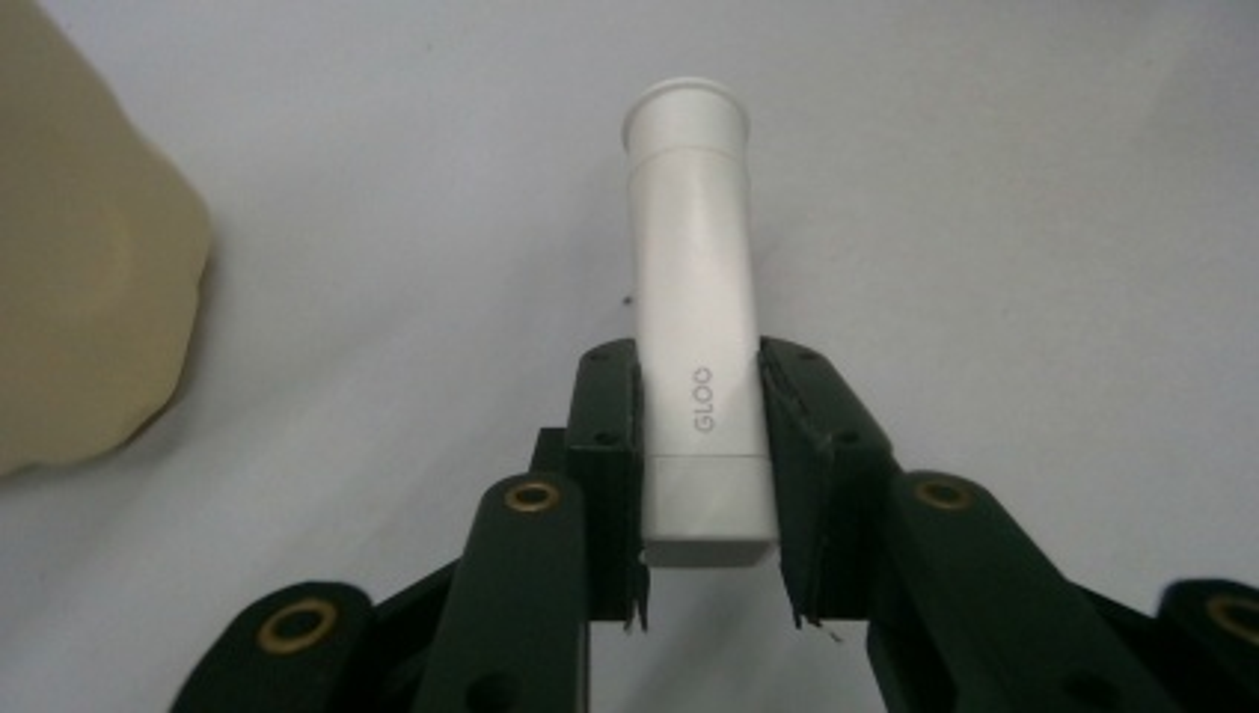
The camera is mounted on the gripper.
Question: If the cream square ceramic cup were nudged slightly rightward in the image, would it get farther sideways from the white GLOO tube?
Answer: no

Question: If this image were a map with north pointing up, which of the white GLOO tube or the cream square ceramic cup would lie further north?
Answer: the cream square ceramic cup

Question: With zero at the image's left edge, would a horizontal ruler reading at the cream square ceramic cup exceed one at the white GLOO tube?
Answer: no

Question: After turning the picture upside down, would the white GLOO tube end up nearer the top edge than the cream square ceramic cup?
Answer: yes

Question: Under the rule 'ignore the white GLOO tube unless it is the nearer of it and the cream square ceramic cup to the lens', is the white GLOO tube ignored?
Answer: no

